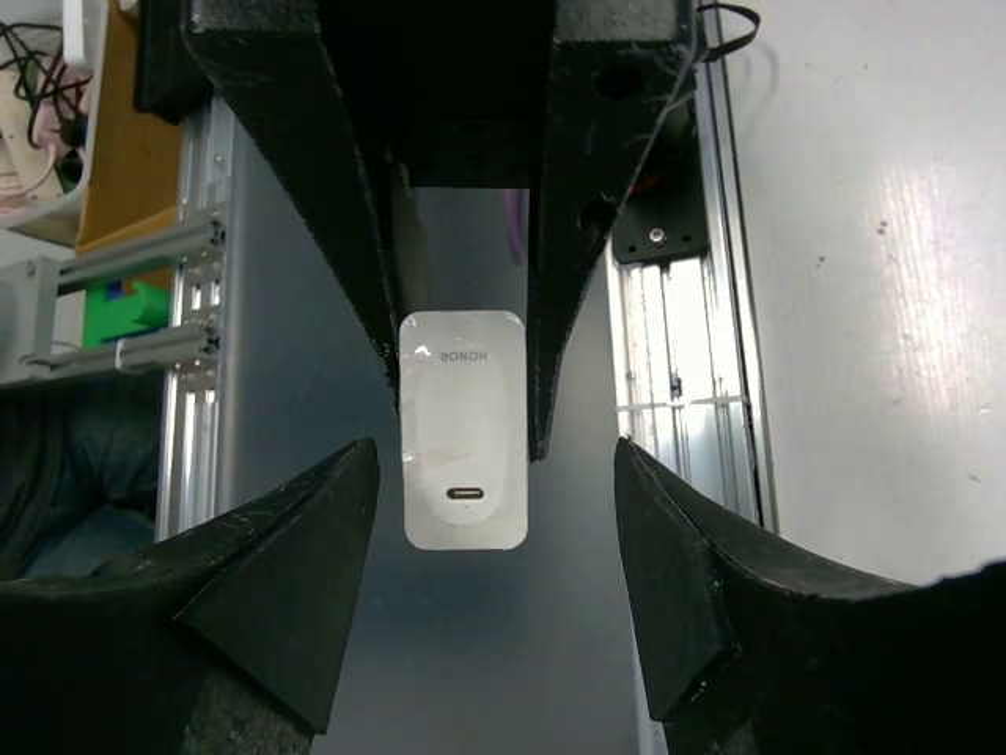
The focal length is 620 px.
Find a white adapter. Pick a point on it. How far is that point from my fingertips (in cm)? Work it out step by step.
Where the fingertips would meet: at (493, 451), depth ≈ 14.9 cm
White adapter: at (462, 357), depth ≈ 14.1 cm
Forward = object depth − fingertip depth = 14.1 − 14.9 = -0.8 cm
Right of the fingertips ≈ -0.7 cm
Down from the fingertips ≈ -2.2 cm
Straight-line distance = √(forward² + right² + down²) = √((-0.8)² + (-0.7)² + (-2.2)²) = 2.4 cm
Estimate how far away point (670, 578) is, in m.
0.089
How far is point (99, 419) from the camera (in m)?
0.838
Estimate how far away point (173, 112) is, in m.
0.727
